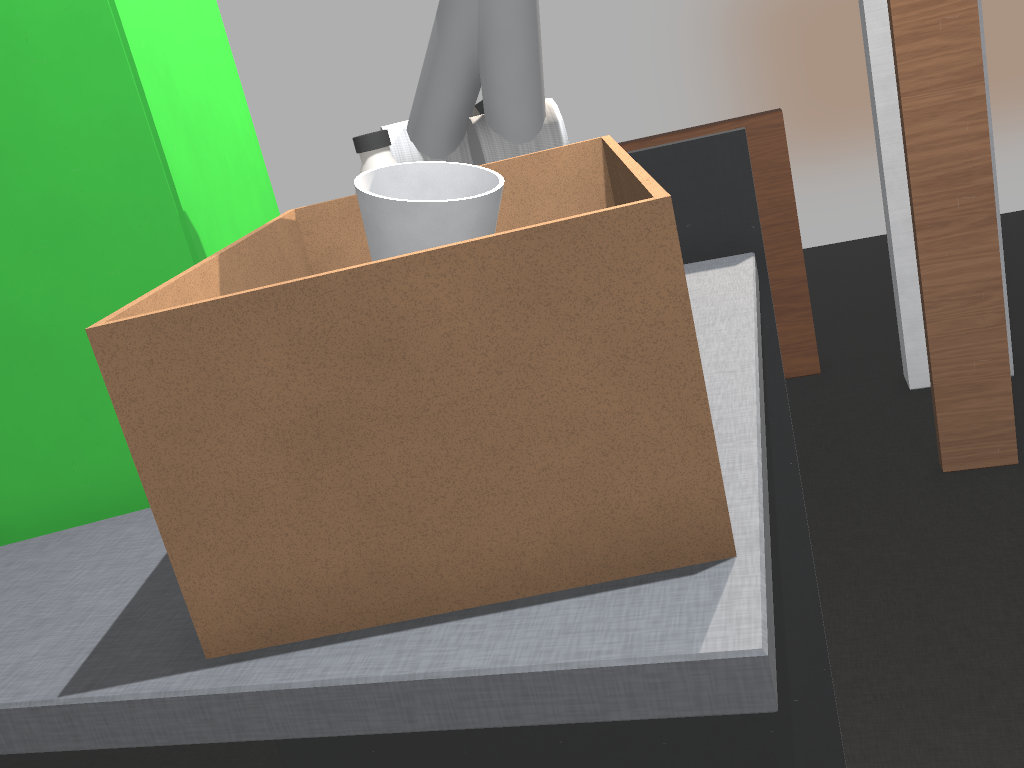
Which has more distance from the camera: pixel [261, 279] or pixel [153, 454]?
pixel [261, 279]
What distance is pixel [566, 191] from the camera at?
approximately 78.8 centimeters
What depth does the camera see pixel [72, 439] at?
approximately 70.4 centimeters
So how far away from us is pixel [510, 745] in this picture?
approximately 134.0 centimeters
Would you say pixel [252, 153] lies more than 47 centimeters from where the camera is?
yes
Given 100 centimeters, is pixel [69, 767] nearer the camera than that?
no
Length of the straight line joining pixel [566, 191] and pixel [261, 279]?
approximately 25.1 centimeters
